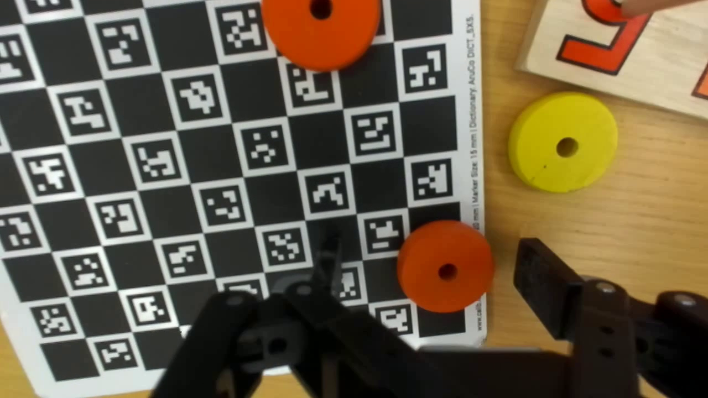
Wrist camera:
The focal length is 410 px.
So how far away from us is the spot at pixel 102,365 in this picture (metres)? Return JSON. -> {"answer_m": 0.174}
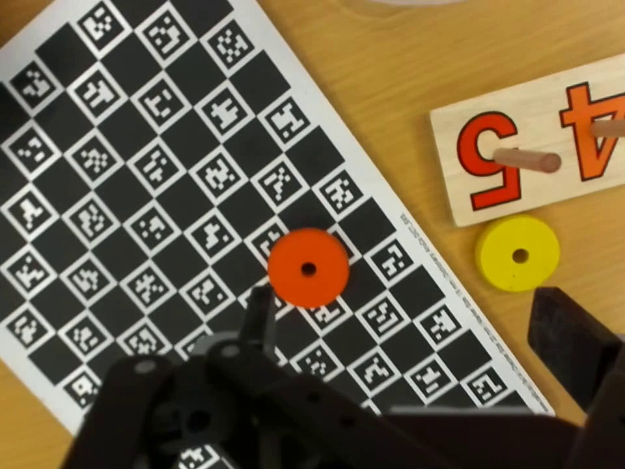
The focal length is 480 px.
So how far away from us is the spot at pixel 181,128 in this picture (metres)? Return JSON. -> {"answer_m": 0.215}
